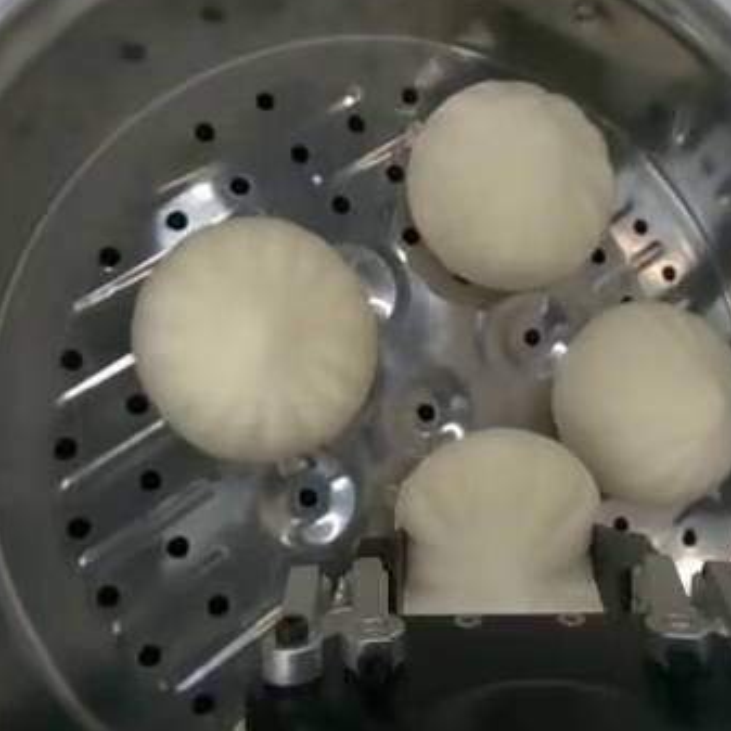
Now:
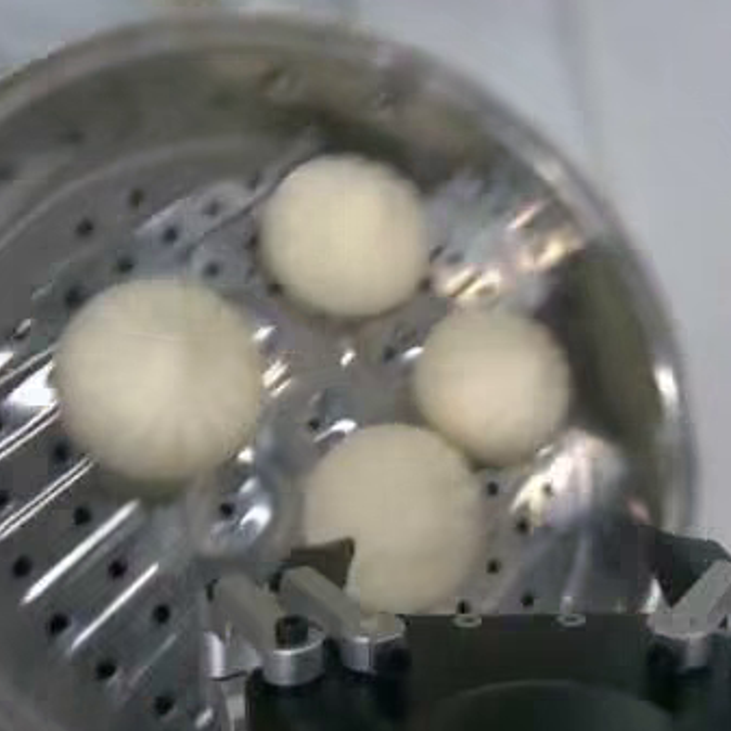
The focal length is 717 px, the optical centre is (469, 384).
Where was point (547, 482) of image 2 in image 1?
[691, 528]
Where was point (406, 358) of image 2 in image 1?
[551, 353]
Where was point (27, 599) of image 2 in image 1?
[81, 562]
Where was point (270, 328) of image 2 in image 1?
[396, 284]
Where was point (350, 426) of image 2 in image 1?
[469, 419]
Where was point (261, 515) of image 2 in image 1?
[347, 510]
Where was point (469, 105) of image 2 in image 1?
[701, 26]
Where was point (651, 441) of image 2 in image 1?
out of view
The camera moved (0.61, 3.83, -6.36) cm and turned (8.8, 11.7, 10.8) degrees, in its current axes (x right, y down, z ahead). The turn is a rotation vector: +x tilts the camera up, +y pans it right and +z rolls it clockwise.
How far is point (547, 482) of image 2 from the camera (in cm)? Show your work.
In image 1: (691, 528)
Lens distortion: small
Without the rotation = (691, 528) rotated by (-8.8, -11.7, -10.8) degrees = (577, 606)
Disparity in y = 606 - 482 = 124 px
Pixels from centre = 606 - 384 = 222 px
Depth = (focal length * move down - pixels from centre * move ahead) / disparity = (717 * 3.83 - 222 * (-6.36)) / 124 = (2746.11 - (-1411.92)) / 124 = 4158.03 / 124 = 33.5 cm
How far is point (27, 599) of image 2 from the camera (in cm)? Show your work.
In image 1: (81, 562)
Lens distortion: small
Without the rotation = (81, 562) rotated by (-8.8, -11.7, -10.8) degrees = (-107, 825)
Disparity in y = 825 - 599 = 226 px
Pixels from centre = 825 - 384 = 441 px
Depth = (focal length * move down - pixels from centre * move ahead) / disparity = (717 * 3.83 - 441 * (-6.36)) / 226 = (2746.11 - (-2804.76)) / 226 = 5550.87 / 226 = 24.6 cm
